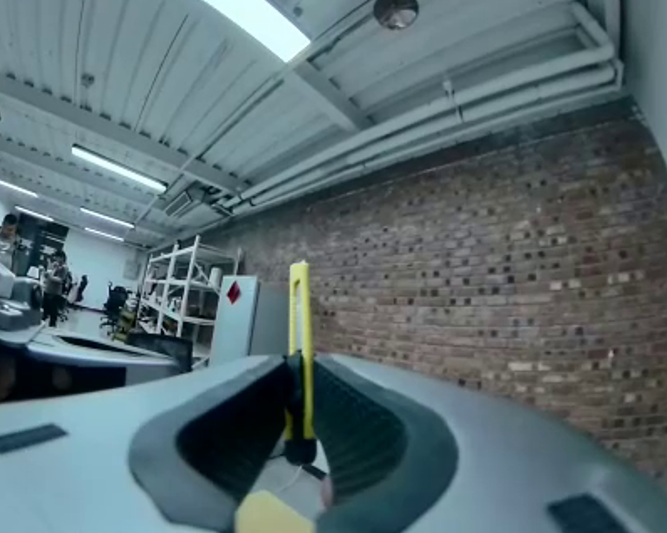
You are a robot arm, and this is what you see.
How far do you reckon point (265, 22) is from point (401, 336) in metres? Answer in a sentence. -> That's roughly 1.88 metres.
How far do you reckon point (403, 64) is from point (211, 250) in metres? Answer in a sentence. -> That's roughly 2.61 metres.
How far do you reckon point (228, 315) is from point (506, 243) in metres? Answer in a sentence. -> That's roughly 1.92 metres.
